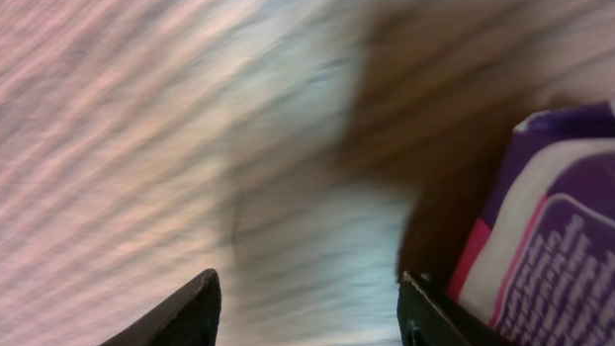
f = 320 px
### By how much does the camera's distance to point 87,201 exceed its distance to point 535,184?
5.2 cm

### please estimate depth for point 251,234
10.5 cm

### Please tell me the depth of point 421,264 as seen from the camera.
9.8 cm

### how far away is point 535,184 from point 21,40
13.9 cm

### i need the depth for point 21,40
9.3 cm

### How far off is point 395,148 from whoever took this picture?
8.6 cm

